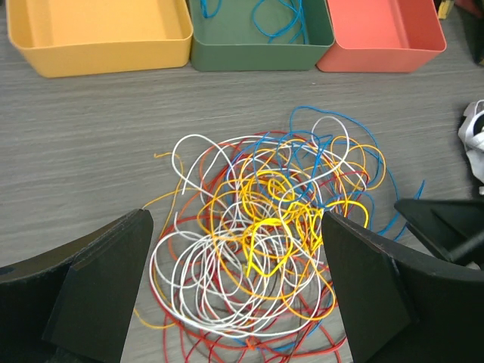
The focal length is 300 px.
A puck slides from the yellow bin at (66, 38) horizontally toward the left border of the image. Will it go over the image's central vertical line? no
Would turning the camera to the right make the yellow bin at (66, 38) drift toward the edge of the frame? yes
